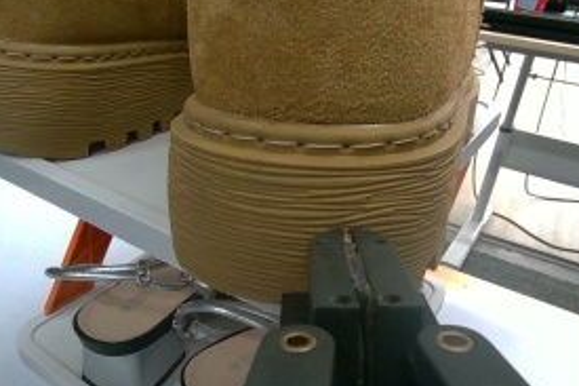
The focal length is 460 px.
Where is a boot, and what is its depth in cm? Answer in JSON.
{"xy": [64, 58], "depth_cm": 18.4}
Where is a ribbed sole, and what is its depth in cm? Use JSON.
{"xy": [57, 102], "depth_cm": 18.7}
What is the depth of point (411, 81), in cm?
12.1
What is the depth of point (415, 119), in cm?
11.9
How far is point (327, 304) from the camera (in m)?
0.076
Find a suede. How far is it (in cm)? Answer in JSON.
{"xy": [312, 55], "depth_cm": 11.6}
